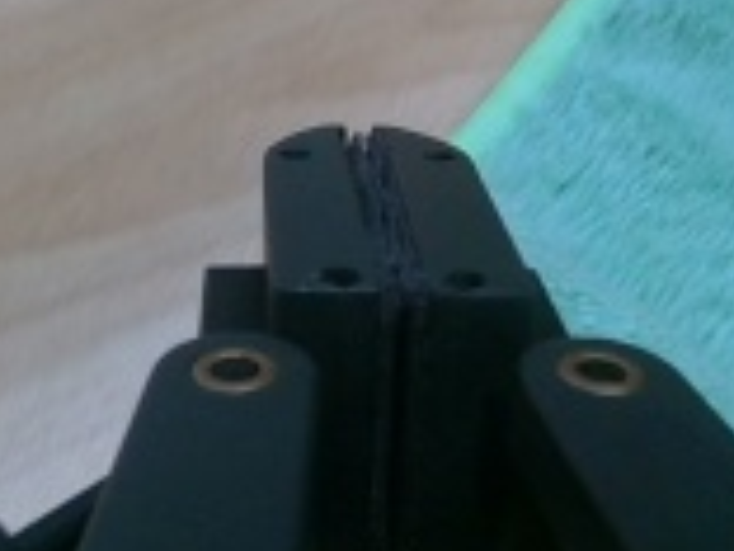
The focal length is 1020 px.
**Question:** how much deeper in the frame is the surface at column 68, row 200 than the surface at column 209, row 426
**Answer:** The front-to-back separation from the surface at column 209, row 426 back to the surface at column 68, row 200 is 83 millimetres.

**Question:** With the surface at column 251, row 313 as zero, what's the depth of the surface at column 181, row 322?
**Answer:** Behind the surface at column 251, row 313, at a greater camera distance, sits the surface at column 181, row 322, by 50 millimetres.

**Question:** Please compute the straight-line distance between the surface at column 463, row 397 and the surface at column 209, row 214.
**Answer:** The distance separating the surface at column 463, row 397 and the surface at column 209, row 214 is roughly 79 millimetres.

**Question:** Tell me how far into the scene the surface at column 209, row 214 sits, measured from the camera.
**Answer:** The surface at column 209, row 214 appears at a camera distance of 158 millimetres.

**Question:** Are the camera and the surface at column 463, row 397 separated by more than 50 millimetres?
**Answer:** yes

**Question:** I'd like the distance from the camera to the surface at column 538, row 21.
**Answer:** The z-distance from the camera to the surface at column 538, row 21 is 183 millimetres.

